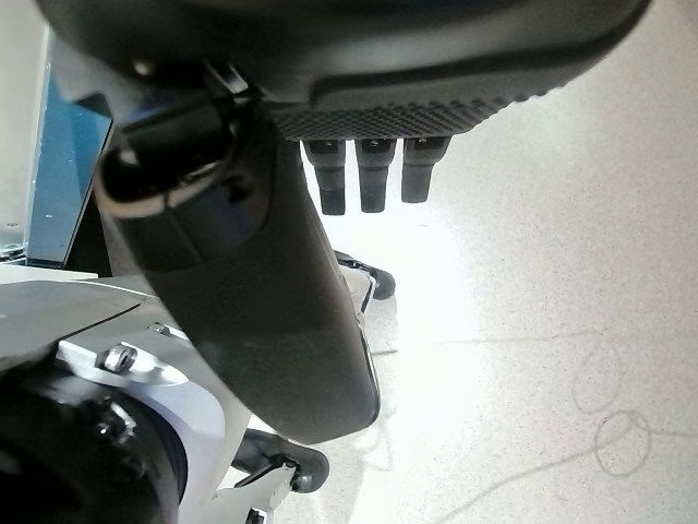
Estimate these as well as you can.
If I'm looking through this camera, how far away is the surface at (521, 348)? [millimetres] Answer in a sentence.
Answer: The camera sees the surface at (521, 348) at a depth of 623 millimetres.
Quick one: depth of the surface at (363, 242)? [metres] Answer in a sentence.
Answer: The depth of the surface at (363, 242) is 0.674 metres.
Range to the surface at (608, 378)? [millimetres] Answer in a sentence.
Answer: The distance between the lens and the surface at (608, 378) is 606 millimetres.
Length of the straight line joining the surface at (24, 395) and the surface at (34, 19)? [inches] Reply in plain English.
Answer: Straight-line distance, the surface at (24, 395) to the surface at (34, 19): 10.5 inches.
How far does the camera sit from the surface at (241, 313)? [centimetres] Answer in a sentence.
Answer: From where the picture was taken, the surface at (241, 313) is about 7.1 centimetres away.
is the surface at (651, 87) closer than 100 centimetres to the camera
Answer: Yep
